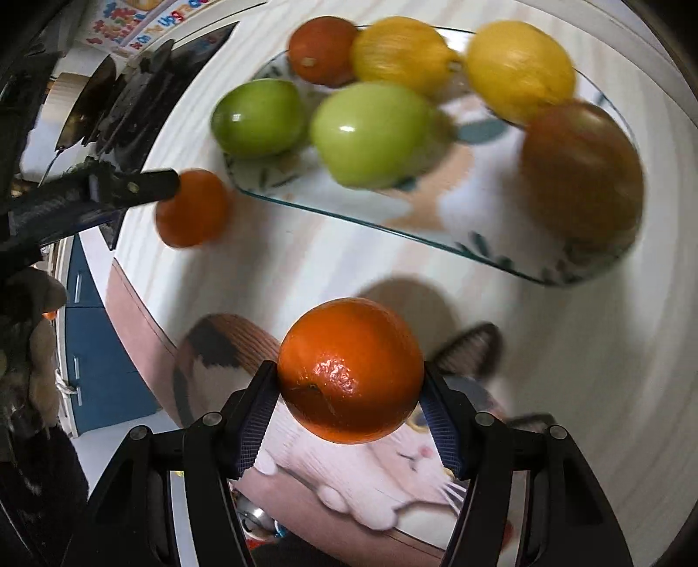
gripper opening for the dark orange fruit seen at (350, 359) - 5.5 cm.
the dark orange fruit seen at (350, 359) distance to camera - 8.7 cm.
